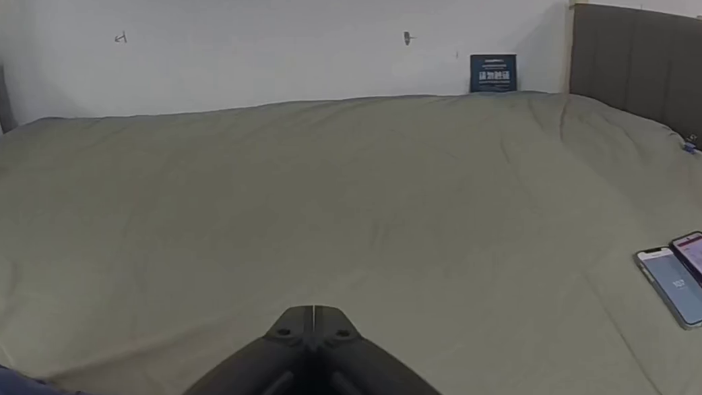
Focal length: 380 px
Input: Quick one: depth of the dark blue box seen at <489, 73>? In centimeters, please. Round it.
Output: 121 cm
